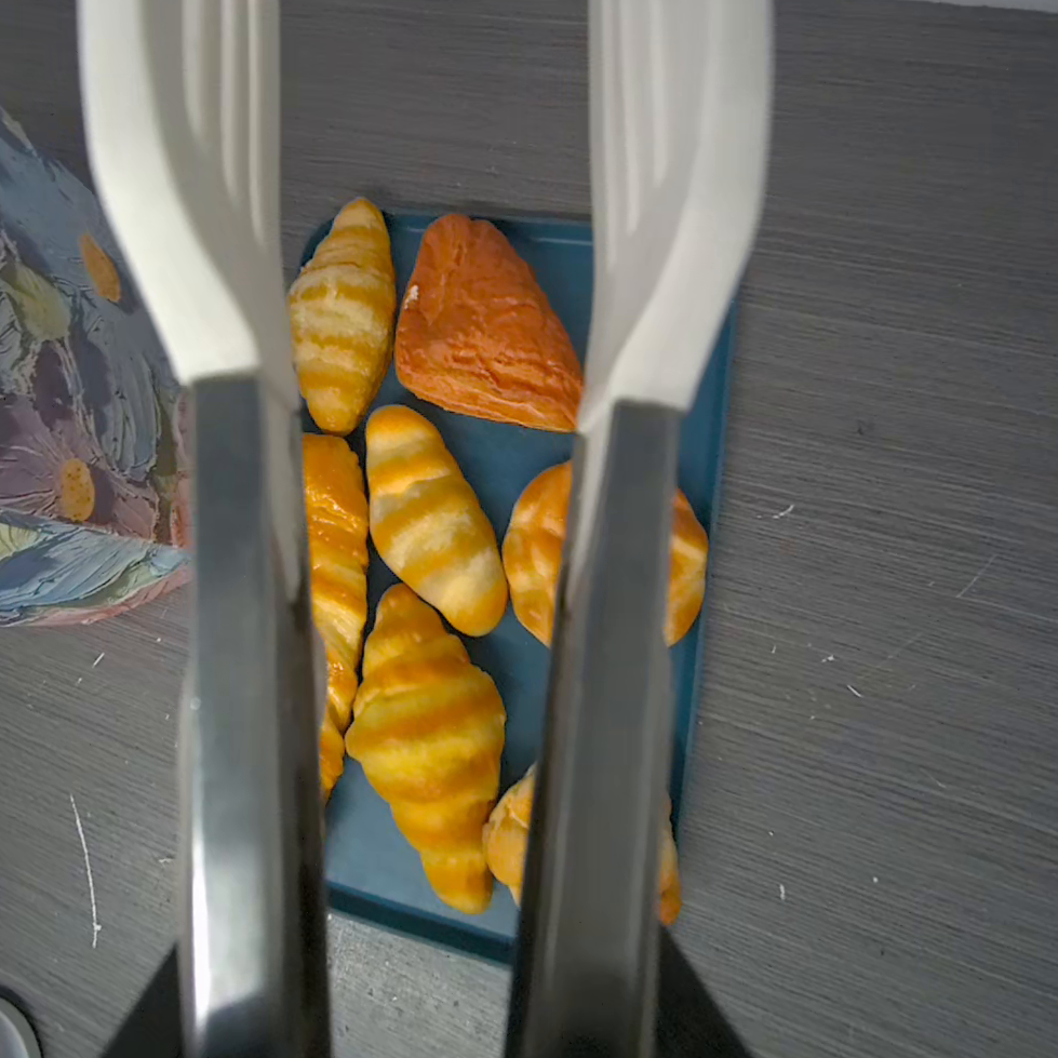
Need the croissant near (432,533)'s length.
About 12.9cm.

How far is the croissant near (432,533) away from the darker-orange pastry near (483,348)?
About 9.8cm.

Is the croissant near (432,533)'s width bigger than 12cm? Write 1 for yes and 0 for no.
0

